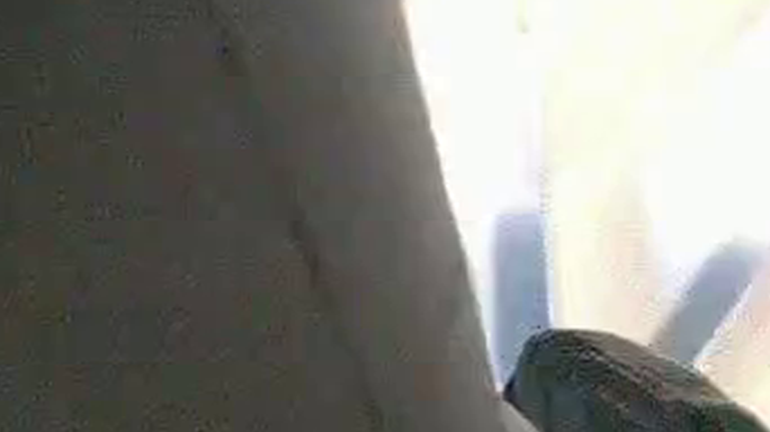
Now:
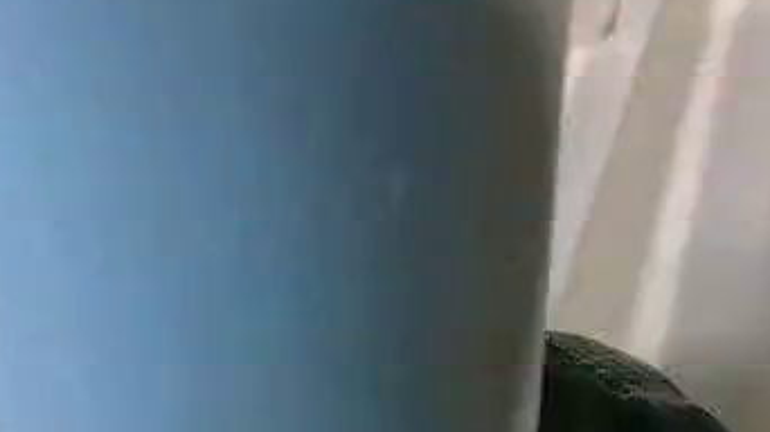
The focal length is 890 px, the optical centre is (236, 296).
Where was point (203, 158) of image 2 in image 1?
out of view
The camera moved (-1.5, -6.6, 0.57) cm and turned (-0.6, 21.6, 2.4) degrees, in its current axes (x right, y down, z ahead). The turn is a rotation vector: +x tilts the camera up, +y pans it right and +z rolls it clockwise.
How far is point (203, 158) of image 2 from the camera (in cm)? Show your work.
In image 1: out of view, so can't triangulate
Estimated depth ≈ 4.6 cm
